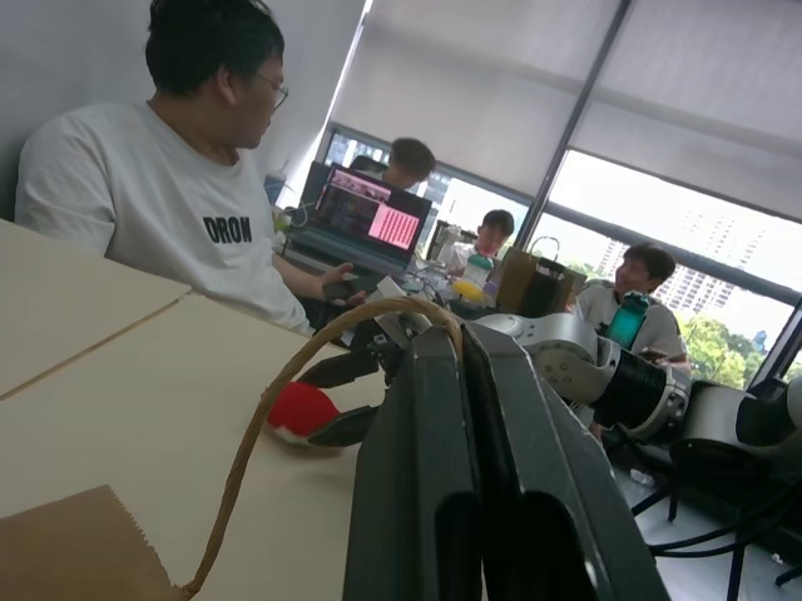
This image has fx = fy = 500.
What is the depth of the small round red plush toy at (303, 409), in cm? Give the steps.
Real size ≈ 5.3 cm
Edges: (277, 434), (321, 392)
Apparent size = √((321 − 277)² + (434 − 392)²) = 61 px
Distance from the camera = focal length × real size ÷ apparent size = 500 × 5.3 ÷ 61 = 43.4 cm
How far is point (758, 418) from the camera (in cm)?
34.2
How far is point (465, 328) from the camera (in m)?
0.09
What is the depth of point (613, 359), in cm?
37.6
